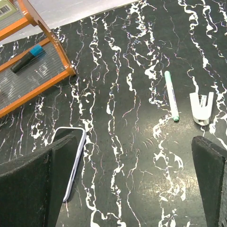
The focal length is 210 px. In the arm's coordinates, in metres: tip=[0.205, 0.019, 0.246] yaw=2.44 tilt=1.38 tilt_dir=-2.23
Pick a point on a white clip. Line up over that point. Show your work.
White clip: pixel (202, 108)
Spot straight below the gripper: (174, 190)
Error right in the picture ≈ 0.066 m
Error up in the picture ≈ 0.138 m
Picture right, in the arm's axes = (cos(yaw), sin(yaw)) = (cos(2.44), sin(2.44)) = (-0.764, 0.645)
Picture up, in the arm's axes = (-sin(yaw), cos(yaw)) = (-0.645, -0.764)
Move = error right · picture right + error up · picture up = 0.066 · (-0.764, 0.645) + 0.138 · (-0.645, -0.764) = (-0.139, -0.063) m
Target = tip + move = (0.205, 0.019) + (-0.139, -0.063) = (0.066, -0.044) m
Length of the move = √((-0.139)² + (-0.063)²) = 0.153 m
Lined up before moving (within 0.02 m)? 0.153 ≥ 0.02, so no
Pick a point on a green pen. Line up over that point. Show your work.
Green pen: pixel (171, 94)
Spot straight below the gripper: (174, 190)
Error right in the picture ≈ 0.012 m
Error up in the picture ≈ 0.190 m
Picture right, in the arm's axes = (cos(yaw), sin(yaw)) = (cos(2.44), sin(2.44)) = (-0.764, 0.645)
Picture up, in the arm's axes = (-sin(yaw), cos(yaw)) = (-0.645, -0.764)
Move = error right · picture right + error up · picture up = 0.012 · (-0.764, 0.645) + 0.190 · (-0.645, -0.764) = (-0.132, -0.137) m
Target = tip + move = (0.205, 0.019) + (-0.132, -0.137) = (0.073, -0.118) m
Length of the move = √((-0.132)² + (-0.137)²) = 0.190 m
Lined up before moving (within 0.02 m)? 0.190 ≥ 0.02, so no
